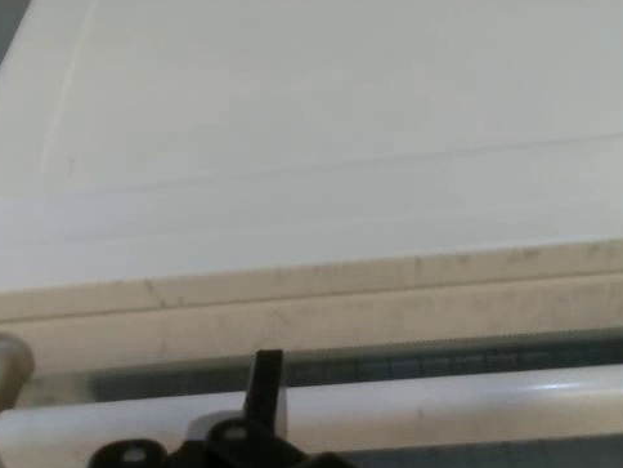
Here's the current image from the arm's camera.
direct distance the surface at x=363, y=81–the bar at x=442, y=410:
6.5 in
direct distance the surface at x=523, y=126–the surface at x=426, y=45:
2.9 in
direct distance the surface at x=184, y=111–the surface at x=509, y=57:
6.1 in
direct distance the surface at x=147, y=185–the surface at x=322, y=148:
3.0 in
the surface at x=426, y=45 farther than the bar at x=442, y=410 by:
4.4 in
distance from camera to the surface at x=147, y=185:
13.1 in
